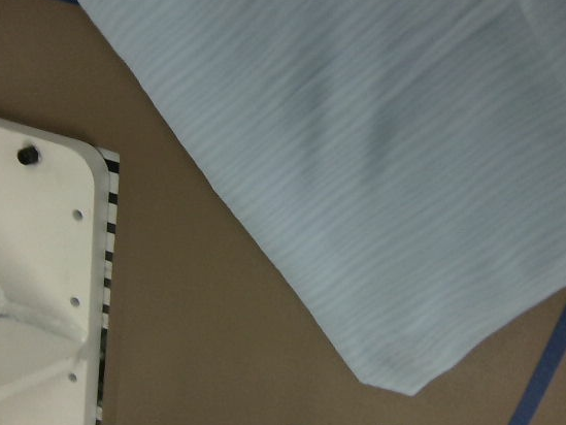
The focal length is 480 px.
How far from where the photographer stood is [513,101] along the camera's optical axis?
0.206 meters

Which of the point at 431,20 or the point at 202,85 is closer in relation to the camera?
the point at 431,20

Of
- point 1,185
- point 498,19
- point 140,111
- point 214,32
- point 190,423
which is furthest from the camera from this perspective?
point 190,423

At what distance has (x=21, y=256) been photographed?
0.306m

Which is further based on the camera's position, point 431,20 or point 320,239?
point 320,239

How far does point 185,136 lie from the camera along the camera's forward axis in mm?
250

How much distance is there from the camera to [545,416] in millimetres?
260

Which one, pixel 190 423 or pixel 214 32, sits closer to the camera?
pixel 214 32

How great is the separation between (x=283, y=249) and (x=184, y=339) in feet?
0.330

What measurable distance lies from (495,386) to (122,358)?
0.232m

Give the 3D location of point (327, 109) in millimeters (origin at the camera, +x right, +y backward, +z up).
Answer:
(21, -226, 49)

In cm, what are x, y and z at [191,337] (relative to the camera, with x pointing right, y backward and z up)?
(-5.7, -30.3, -7.8)

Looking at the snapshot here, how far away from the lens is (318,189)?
9.36 inches

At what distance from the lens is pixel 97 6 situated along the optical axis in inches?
9.48

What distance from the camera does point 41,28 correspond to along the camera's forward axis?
10.22 inches

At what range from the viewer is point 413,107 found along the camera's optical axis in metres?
0.216

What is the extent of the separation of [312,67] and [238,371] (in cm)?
19.1

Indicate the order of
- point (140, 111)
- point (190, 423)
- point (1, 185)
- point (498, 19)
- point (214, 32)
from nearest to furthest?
point (498, 19)
point (214, 32)
point (140, 111)
point (1, 185)
point (190, 423)

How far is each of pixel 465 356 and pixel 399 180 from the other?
0.109 metres

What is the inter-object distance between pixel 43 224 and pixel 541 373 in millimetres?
296

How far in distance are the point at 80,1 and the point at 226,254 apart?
0.152 meters

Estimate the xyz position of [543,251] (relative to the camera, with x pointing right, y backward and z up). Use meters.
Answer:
(0.124, -0.223, -0.018)

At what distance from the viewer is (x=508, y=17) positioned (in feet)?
0.653
